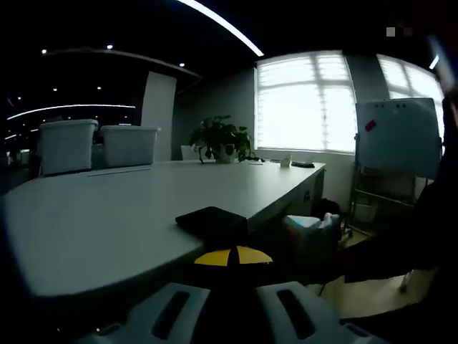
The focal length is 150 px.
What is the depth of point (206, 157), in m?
1.08
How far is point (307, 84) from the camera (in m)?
1.91
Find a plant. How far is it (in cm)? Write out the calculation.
Pixel: (213, 132)
Edges: (190, 140), (249, 138)
Apparent span = sqrt((249 - 190)^2 + (140 - 138)^2) = 59 px
Real span ≈ 38.9 cm
Distance = focal length * real span / apparent span = 150 * 38.9 / 59 = 98.9 cm
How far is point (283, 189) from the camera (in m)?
0.28
